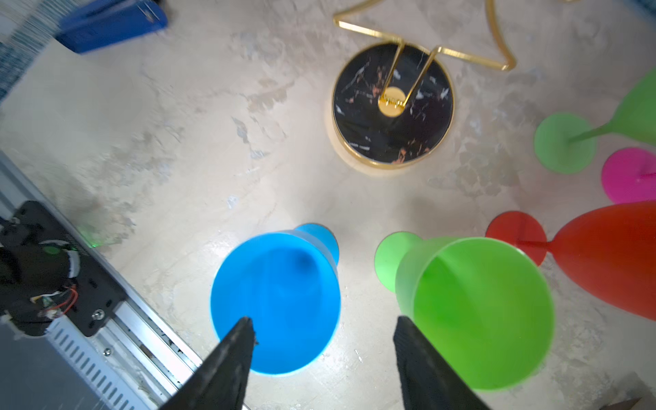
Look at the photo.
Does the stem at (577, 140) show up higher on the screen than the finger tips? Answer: Yes.
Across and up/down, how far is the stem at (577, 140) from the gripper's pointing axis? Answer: The alignment correction needed for the stem at (577, 140) in the gripper frame is 12.6 inches to the right and 0.9 inches up.
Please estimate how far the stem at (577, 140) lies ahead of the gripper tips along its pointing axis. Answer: 8.9 inches along the approach axis.
